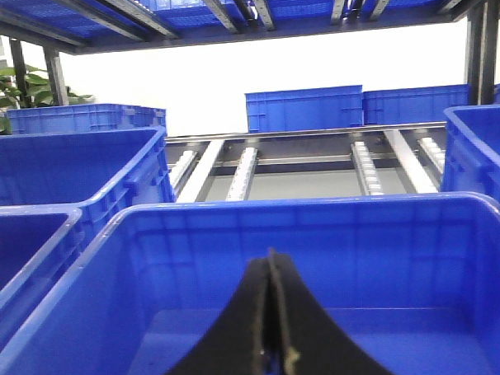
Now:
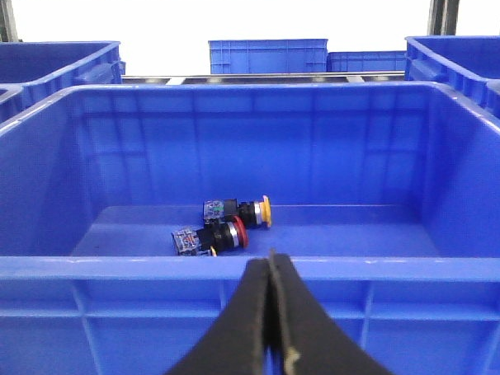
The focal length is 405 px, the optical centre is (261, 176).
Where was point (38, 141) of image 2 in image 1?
[98, 277]
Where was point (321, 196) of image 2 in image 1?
[367, 300]
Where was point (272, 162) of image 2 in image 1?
[317, 269]
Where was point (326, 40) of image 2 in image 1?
[360, 86]
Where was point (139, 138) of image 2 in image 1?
[187, 251]
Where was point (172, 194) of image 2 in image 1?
[219, 298]
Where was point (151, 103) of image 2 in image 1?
[198, 220]
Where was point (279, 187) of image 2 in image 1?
[324, 291]
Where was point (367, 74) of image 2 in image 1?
[405, 127]
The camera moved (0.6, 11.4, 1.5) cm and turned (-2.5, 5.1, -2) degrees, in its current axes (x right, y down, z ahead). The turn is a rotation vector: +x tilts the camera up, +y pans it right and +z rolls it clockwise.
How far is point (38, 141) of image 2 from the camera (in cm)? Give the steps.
Same point in image 1: (98, 277)
Lens distortion: small
Corrected for the turn = (98, 277) rotated by (2.5, -5.1, 2) degrees = (53, 256)
Disparity in y = 256 - 141 = 115 px
Pixels from centre = 256 - 176 = 80 px
Depth = (focal length * move down - pixels from centre * move ahead) / disparity = (405 * 11.4 - 80 * 1.5) / 115 = (4617 - 120) / 115 = 4497 / 115 = 39.1 cm
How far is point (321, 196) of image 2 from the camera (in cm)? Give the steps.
Same point in image 1: (367, 300)
Lens distortion: small
Corrected for the turn = (367, 300) rotated by (2.5, -5.1, 2) degrees = (324, 282)
Disparity in y = 282 - 196 = 86 px
Pixels from centre = 282 - 176 = 106 px
Depth = (focal length * move down - pixels from centre * move ahead) / disparity = (405 * 11.4 - 106 * 1.5) / 86 = (4617 - 159) / 86 = 4458 / 86 = 51.8 cm
